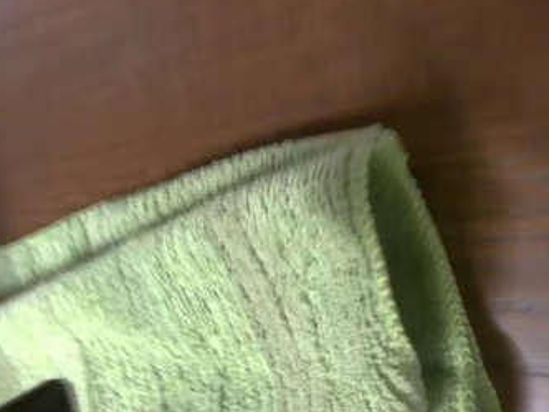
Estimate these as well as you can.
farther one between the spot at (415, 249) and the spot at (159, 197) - the spot at (159, 197)
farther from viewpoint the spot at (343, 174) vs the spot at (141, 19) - the spot at (141, 19)
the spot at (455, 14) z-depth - 14.0 cm
